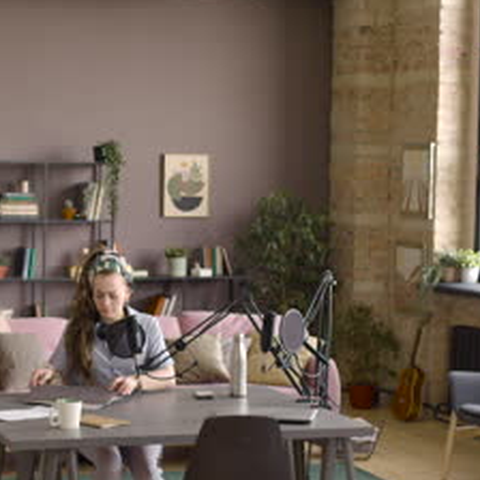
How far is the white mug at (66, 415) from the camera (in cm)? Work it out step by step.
Edges: (50, 413), (82, 413)
Real size parallel to the image plane: about 10.4 cm
Size in pixels = 82 - 50 = 32 px
Focal length: about 1430 px
Distance from the camera = focal length * real size / size in pixels = 1430 * 10.4 / 32 = 464.8 cm
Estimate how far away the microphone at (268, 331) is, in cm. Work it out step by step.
Edges: (271, 312), (264, 352)
Real size parallel to the image plane: about 13.9 cm
Size in pixels = sqrt((271 - 264)^2 + (352 - 312)^2) = 41 px
Distance from the camera = focal length * real size / size in pixels = 1430 * 13.9 / 41 = 484.8 cm
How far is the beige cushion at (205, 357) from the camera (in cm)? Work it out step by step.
Edges: (174, 357), (228, 357)
Real size parallel to the image plane: about 30.4 cm
Size in pixels = 228 - 174 = 54 px
Distance from the camera = focal length * real size / size in pixels = 1430 * 30.4 / 54 = 805.0 cm
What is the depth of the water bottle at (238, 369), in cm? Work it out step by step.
Edges: (239, 333), (239, 398)
Real size parallel to the image plane: about 24.9 cm
Size in pixels = 398 - 333 = 65 px
Distance from the camera = focal length * real size / size in pixels = 1430 * 24.9 / 65 = 547.8 cm
